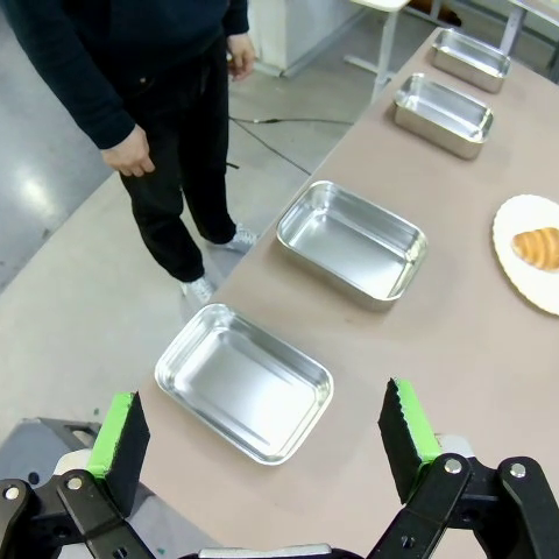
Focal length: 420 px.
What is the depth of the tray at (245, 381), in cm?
49.3
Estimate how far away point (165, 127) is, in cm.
87.8
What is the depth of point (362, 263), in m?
0.573
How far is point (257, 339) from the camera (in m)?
0.506
